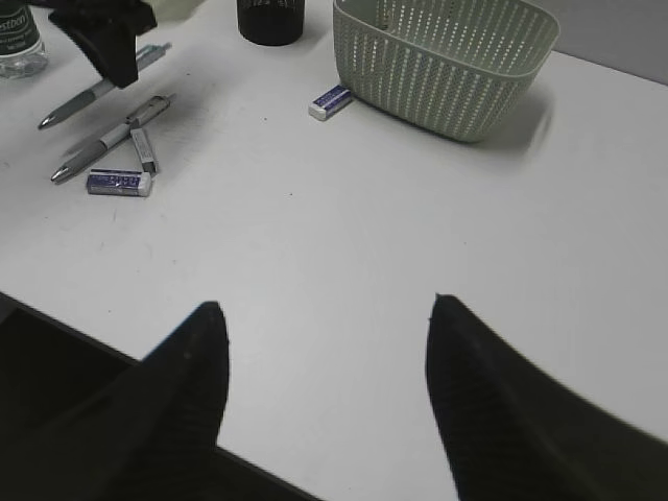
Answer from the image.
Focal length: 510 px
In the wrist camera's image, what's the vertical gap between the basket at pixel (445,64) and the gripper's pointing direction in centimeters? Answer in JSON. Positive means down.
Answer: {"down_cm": -2.0}
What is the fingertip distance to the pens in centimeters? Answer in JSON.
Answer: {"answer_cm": 40.9}
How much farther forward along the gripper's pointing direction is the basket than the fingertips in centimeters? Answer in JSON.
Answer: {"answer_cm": 36.6}
